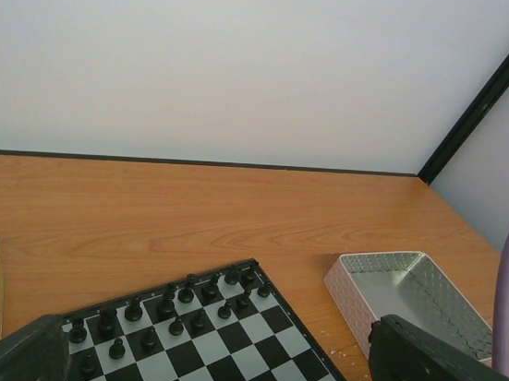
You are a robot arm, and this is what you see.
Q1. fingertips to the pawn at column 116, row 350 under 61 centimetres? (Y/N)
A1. Y

